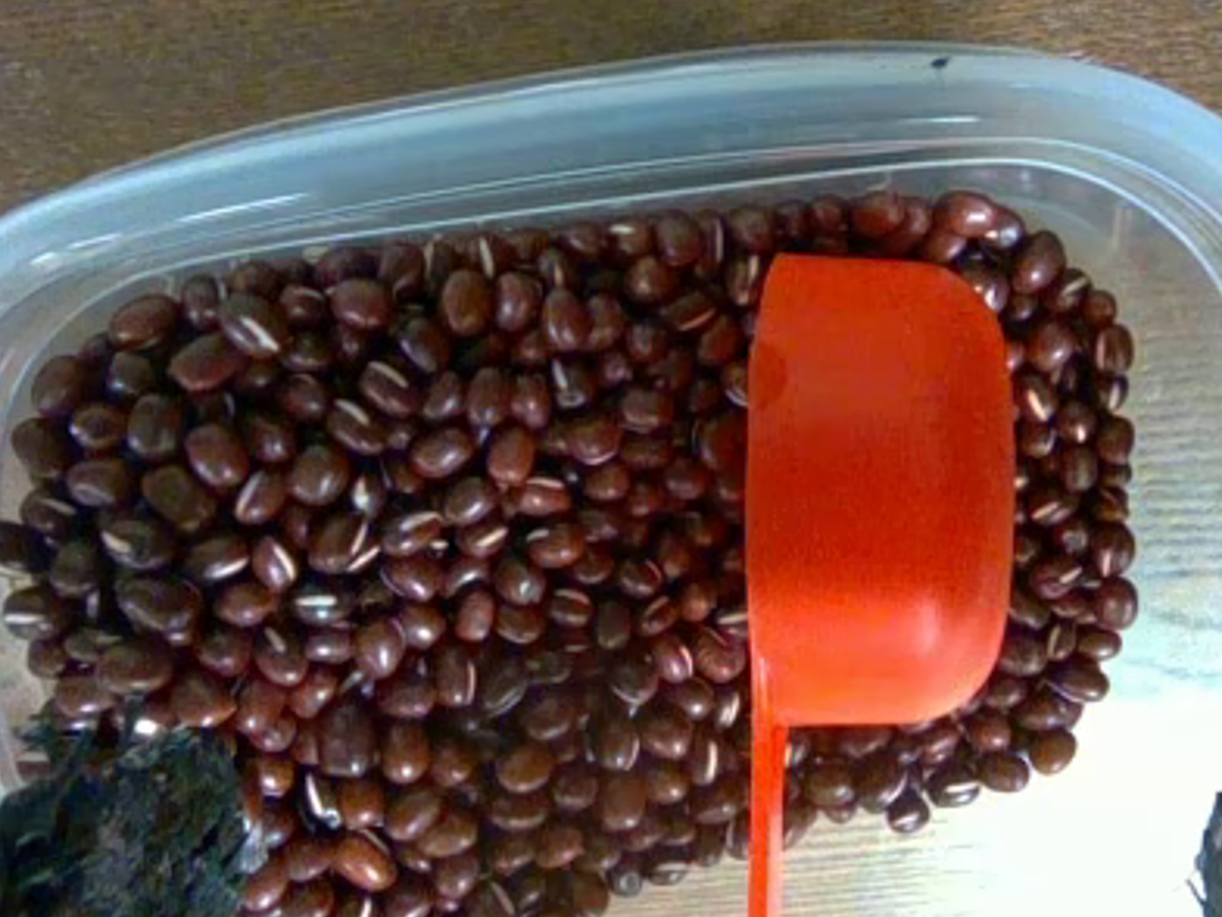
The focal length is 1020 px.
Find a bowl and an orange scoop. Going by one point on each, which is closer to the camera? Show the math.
Bowl: pixel (1036, 890), depth ≈ 19.7 cm
Orange scoop: pixel (877, 363), depth ≈ 10.8 cm
Compare the depths: 10.8 < 19.7
Closer to the camera: orange scoop
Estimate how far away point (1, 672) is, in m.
0.11
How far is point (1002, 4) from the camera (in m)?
0.16
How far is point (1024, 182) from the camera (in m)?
0.12
